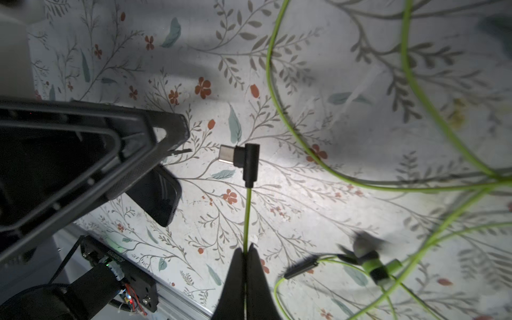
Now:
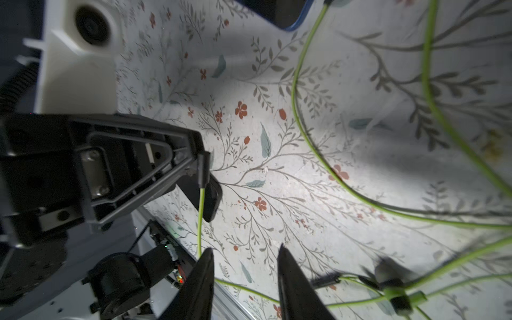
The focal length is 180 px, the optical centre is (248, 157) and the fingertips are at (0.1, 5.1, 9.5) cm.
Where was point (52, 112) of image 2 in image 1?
out of view
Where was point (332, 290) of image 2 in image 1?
[310, 274]
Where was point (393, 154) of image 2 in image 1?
[371, 129]
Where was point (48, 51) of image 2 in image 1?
out of view
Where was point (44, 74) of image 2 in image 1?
out of view
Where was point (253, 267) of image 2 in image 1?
[223, 267]
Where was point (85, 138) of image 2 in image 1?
out of view
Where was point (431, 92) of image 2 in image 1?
[408, 63]
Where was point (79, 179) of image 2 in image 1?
out of view
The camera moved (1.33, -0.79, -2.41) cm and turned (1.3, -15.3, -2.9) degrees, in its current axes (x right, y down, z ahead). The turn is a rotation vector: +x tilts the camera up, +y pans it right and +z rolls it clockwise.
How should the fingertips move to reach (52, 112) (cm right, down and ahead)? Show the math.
Match in image 1: out of view, so can't triangulate
Depth by eye ≈ 10.1 cm
Right of the camera = (x - centre x) × depth / focal length = (52 - 248) × 10.1 / 180 = -11.0 cm
Down from the camera = (y - centre y) × depth / focal length = (112 - 157) × 10.1 / 180 = -2.5 cm
From the fingertips = (right, down, depth) - fingertips = (-11.0, -2.5, 10.1) - (0.1, 5.1, 9.5) = (-11.1, -7.6, 0.6) cm
Would the fingertips close on that exact spot? no
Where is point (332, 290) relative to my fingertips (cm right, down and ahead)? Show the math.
Match in image 1: (310, 274)
Lens distortion: small
Without the rotation = (310, 274) rotated by (-1.3, 15.3, 2.9) degrees = (365, 302)
Shift in x = 365 - 332 = 33 px
Pixels from centre = 365 - 248 = 117 px
Depth = (focal length × move right - pixels from centre × move ahead) / shift = (180 × 1.33 - 117 × (-2.41)) / 33 = (239.4 - (-281.97)) / 33 = 521.37 / 33 = 15.8 cm
Right of the camera ≈ 7.5 cm
Down from the camera ≈ 11.0 cm
From the fingertips = (right, down, depth) - fingertips = (7.5, 11.0, 15.8) - (0.1, 5.1, 9.5) = (7.4, 5.9, 6.3) cm
Would the fingertips close on that exact spot? no
